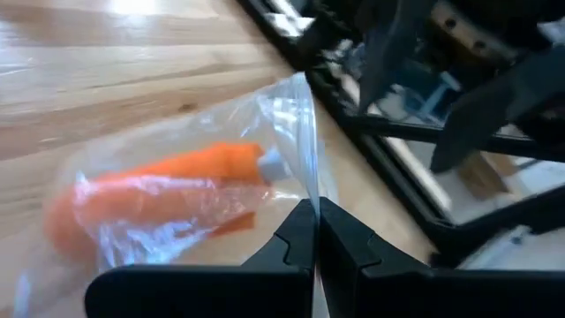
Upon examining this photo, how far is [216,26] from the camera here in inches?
15.06

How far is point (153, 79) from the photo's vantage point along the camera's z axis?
266 mm

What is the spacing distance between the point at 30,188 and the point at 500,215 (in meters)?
0.467

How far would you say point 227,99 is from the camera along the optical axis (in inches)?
12.38

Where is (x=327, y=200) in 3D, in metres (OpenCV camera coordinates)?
(0.015, 0.014, 0.101)

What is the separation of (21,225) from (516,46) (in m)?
0.279

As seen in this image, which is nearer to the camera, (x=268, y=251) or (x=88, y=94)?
(x=268, y=251)

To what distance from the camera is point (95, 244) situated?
165mm

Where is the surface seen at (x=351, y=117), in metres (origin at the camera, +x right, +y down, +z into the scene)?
(0.100, -0.065, 0.423)

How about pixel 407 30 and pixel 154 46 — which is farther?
pixel 154 46

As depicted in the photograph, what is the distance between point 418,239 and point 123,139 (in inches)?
15.01

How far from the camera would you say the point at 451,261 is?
38.5cm

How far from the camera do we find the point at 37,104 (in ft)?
0.627

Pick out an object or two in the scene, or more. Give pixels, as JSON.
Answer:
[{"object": "orange bandage roll", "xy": [155, 185]}, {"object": "clear plastic bag", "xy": [191, 191]}]

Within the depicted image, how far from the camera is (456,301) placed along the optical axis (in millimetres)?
35

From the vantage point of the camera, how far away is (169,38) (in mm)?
310

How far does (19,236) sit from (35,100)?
0.096 metres

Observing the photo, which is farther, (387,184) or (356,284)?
(387,184)
